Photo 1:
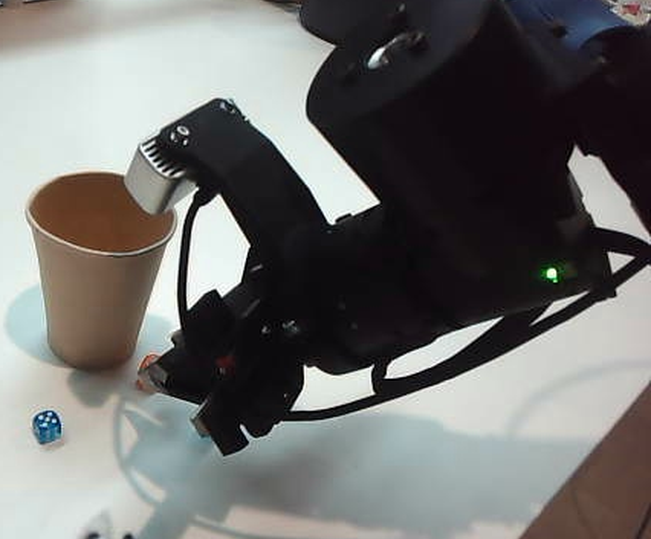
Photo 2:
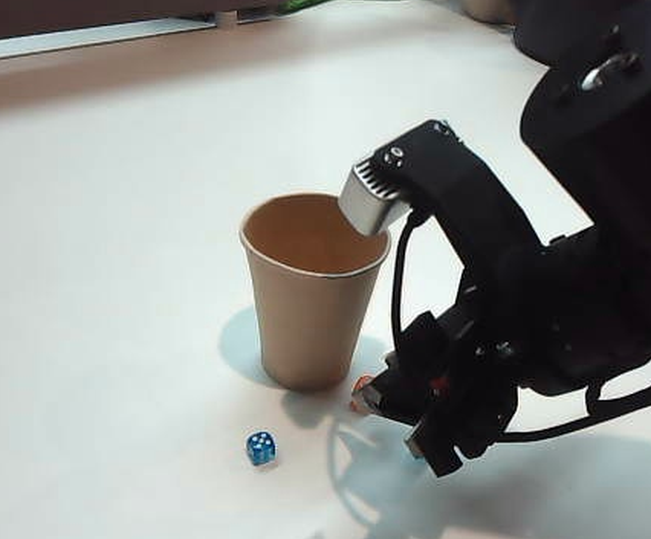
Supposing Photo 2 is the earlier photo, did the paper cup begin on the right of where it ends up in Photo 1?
yes
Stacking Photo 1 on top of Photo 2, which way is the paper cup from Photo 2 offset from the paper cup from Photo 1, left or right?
right
